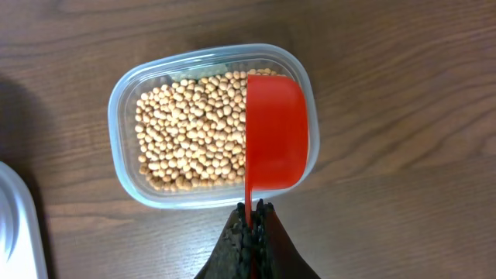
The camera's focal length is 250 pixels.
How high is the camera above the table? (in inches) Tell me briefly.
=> The camera is at 10.3 in.
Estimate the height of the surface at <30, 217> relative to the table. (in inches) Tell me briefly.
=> Its height is 0.7 in.
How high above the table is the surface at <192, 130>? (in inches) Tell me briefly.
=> Its height is 2.3 in.
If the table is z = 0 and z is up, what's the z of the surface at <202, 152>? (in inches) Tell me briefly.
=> It's 2.3 in up.
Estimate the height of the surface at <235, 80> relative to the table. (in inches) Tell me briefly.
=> It's 2.0 in up.
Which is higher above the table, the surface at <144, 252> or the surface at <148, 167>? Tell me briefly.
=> The surface at <148, 167> is higher.
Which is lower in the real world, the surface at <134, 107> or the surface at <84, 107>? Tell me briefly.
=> The surface at <84, 107> is lower.
